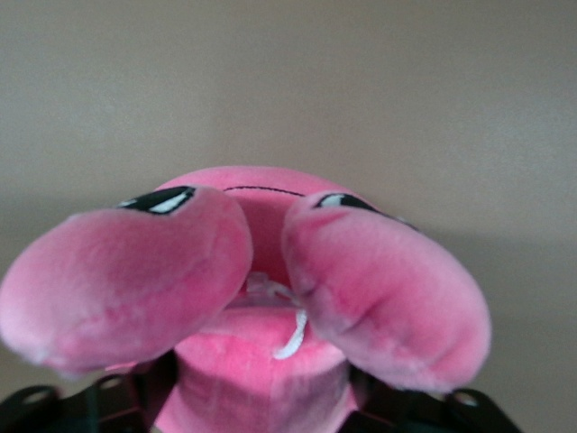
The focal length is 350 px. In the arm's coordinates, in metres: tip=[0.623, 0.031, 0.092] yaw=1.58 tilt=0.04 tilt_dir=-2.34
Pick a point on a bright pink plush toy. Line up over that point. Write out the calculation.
Bright pink plush toy: at (261, 280)
Where the gripper would land: (267, 344)
Gap right in the picture ≈ 0.001 m
Gap up in the picture ≈ 0.040 m
Picture right, in the arm's axes = (cos(yaw), sin(yaw)) = (cos(1.58), sin(1.58)) = (-0.009, 1.000)
Picture up, in the arm's axes = (-sin(yaw), cos(yaw)) = (-1.000, -0.009)
Move = gap right · picture right + gap up · picture up = 0.001 · (-0.009, 1.000) + 0.040 · (-1.000, -0.009) = (-0.040, 0.001) m
Target = tip + move = (0.623, 0.031) + (-0.040, 0.001) = (0.583, 0.032) m
Distance to move = √((-0.040)² + 0.001²) = 0.040 m
Lined up to begin with (within 0.02 m)? 0.040 ≥ 0.02, so no
